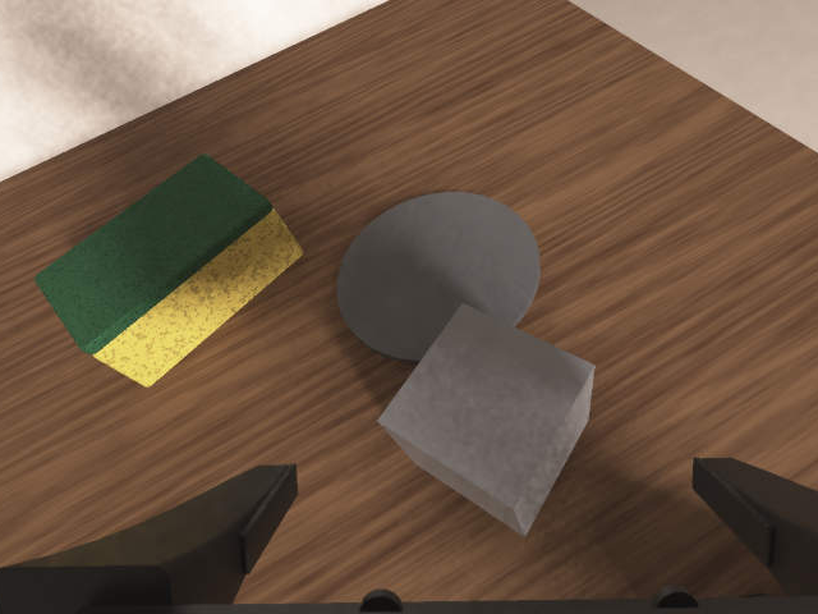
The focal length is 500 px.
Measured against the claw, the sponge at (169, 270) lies left.
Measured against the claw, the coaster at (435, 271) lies left.
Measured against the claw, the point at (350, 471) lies left.
